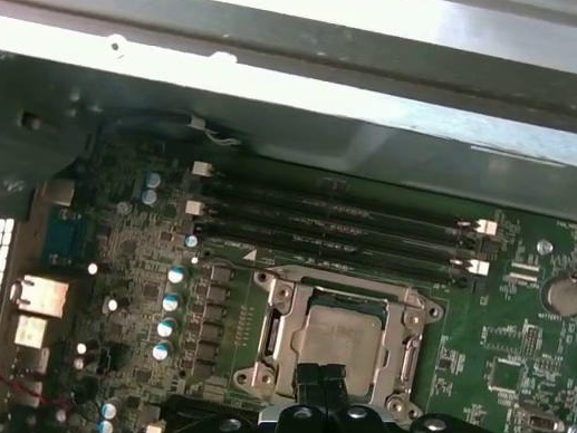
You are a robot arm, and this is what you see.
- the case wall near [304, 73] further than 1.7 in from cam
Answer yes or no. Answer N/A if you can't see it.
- yes
